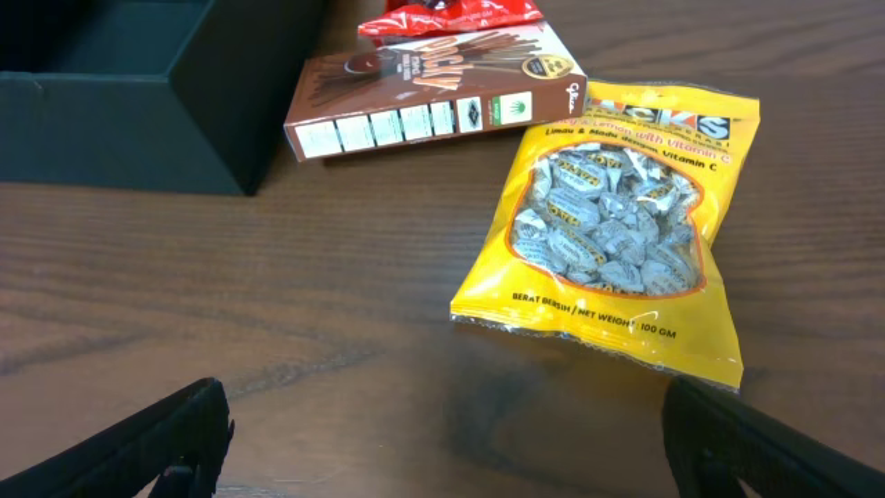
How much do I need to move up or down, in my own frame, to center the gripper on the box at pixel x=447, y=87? Up 5.1 cm
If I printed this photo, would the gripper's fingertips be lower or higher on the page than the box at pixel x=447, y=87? Lower
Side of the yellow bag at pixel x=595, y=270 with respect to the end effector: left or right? Right
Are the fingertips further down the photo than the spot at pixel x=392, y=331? Yes
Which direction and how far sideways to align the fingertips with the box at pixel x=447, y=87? Right 0.3 cm
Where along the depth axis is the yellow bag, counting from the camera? 17.9 cm
